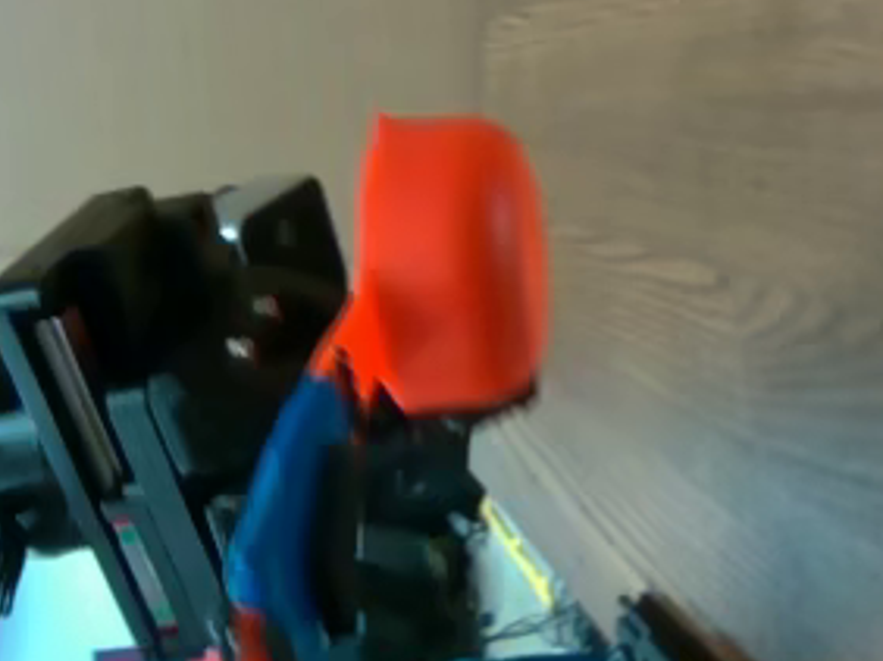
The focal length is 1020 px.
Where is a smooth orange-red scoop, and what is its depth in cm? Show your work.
Position in the image: (439, 333)
Endpoints: (414, 415), (489, 120)
Size in pixels = sqrt((489 - 414)^2 + (415 - 120)^2) = 304 px
Real size: about 6.1 cm
Depth = focal length * real size / size in pixels = 1020 * 6.1 / 304 = 20.5 cm
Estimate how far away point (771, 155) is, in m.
0.480
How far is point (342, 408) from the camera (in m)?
0.149
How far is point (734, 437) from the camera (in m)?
0.513
